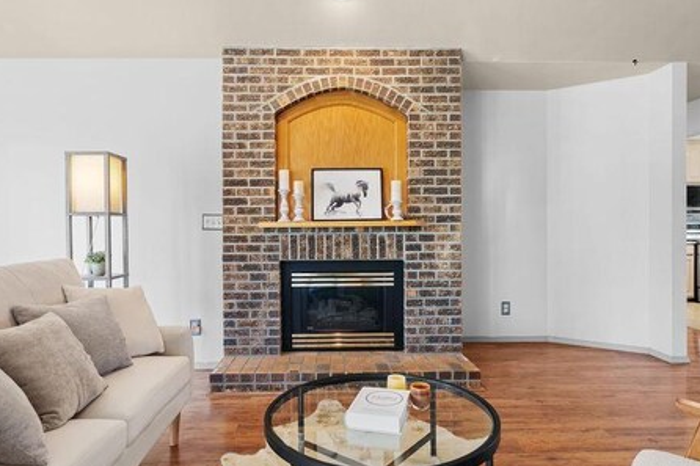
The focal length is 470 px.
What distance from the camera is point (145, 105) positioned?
12.2 ft

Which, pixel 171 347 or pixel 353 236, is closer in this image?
pixel 171 347

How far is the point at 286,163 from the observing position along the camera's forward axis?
3.64 meters

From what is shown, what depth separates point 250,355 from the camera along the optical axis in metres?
3.52

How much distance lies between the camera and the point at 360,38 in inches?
136

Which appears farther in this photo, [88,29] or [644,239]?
[644,239]

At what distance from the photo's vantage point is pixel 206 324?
148 inches

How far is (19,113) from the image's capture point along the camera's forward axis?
3.67m

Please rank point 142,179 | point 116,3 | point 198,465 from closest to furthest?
1. point 198,465
2. point 116,3
3. point 142,179

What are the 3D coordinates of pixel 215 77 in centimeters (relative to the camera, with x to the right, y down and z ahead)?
(-108, -125, 372)

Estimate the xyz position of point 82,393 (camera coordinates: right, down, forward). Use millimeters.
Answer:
(-973, 582, 1671)

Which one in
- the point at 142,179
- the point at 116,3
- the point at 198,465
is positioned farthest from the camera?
the point at 142,179

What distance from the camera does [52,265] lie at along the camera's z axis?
7.44ft

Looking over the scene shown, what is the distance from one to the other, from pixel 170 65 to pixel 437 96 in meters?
2.13

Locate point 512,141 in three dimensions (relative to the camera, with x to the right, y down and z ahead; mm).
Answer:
(1485, -834, 4300)

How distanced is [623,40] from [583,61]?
294 mm

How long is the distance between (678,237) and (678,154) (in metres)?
0.66

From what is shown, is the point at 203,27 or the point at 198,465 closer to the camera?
the point at 198,465

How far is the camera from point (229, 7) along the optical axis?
10.4ft

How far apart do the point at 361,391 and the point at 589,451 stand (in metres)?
1.30

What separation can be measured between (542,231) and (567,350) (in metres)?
1.07

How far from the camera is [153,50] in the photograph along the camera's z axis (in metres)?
3.55

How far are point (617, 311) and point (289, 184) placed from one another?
9.92 feet
